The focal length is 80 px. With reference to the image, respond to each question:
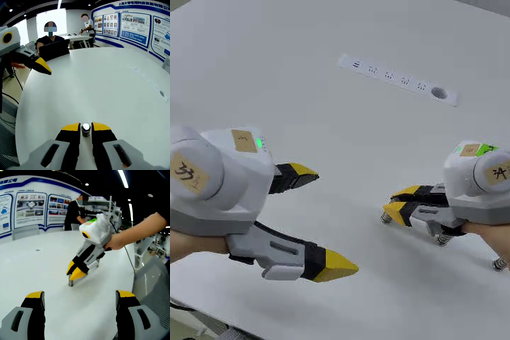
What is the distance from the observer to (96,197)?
2132mm

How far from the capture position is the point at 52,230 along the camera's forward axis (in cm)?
228.9

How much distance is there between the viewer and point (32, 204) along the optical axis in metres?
1.319

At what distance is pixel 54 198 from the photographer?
1786 mm

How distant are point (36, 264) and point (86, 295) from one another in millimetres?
286

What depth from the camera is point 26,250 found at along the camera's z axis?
43.5 centimetres

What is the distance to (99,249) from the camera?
202 mm

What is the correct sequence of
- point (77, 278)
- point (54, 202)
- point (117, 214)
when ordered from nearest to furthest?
point (77, 278) → point (54, 202) → point (117, 214)

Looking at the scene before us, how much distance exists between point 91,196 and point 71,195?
59.88 inches

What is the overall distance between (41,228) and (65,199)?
1360 mm

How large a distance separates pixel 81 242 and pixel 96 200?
237.2 centimetres

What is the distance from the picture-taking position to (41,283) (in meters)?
0.227

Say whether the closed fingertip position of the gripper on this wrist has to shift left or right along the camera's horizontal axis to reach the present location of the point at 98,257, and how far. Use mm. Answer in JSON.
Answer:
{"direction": "right", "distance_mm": 42}

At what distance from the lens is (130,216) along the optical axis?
3917 millimetres

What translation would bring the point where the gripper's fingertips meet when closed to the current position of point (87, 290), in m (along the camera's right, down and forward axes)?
(0.017, 0.062, 0.130)

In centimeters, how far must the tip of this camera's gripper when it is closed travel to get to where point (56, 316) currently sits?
12.4

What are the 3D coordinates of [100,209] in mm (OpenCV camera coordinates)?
(819, -2259, 3166)

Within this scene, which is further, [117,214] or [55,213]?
[117,214]

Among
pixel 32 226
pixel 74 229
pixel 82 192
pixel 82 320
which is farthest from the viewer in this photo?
pixel 82 192

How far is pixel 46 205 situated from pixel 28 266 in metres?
2.262

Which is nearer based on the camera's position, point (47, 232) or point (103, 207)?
point (47, 232)

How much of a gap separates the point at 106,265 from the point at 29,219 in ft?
7.217

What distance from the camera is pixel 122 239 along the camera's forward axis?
8.26 inches

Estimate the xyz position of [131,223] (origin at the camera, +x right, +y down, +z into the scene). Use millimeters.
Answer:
(3216, -2146, 4138)

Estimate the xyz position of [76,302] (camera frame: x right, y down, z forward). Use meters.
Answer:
(-0.022, 0.143, 0.192)

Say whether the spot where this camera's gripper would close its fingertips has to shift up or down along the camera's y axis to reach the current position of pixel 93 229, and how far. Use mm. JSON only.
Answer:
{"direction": "up", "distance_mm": 122}

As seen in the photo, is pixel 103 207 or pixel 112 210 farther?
pixel 103 207
